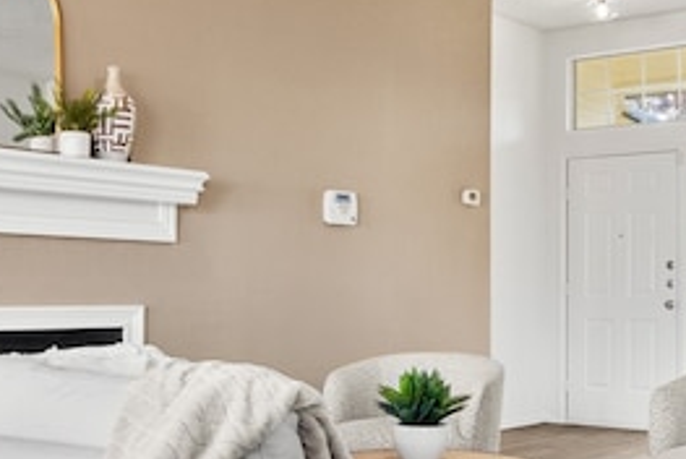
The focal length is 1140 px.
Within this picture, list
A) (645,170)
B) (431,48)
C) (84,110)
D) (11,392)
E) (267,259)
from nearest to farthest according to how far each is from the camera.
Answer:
(11,392), (84,110), (267,259), (431,48), (645,170)

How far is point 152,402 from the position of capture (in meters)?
1.91

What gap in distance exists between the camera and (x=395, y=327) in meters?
6.03

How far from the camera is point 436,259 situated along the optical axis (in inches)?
251

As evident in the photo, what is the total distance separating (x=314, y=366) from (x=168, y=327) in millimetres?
951

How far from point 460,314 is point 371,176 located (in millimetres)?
1119

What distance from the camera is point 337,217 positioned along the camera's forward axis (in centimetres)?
566

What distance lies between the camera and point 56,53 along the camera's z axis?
14.5 feet

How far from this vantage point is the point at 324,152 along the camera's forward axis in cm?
563

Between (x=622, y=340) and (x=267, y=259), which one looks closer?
(x=267, y=259)

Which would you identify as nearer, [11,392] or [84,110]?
[11,392]

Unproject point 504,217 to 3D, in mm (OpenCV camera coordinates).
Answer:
(1129, -82, 7910)

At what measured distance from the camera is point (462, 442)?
14.2 feet

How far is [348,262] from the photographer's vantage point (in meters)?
5.74

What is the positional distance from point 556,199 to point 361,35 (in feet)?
9.63

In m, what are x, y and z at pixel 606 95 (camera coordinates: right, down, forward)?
(1.91, -0.97, 8.21)

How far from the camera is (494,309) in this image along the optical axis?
7.77 metres

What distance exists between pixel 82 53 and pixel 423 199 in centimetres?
237

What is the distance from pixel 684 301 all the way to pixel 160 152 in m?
4.30

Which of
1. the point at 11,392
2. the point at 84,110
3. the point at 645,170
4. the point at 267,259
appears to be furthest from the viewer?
the point at 645,170

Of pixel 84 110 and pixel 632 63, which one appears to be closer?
pixel 84 110

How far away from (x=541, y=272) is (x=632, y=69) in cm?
160

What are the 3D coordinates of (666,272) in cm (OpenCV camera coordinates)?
(222, 29, 775)
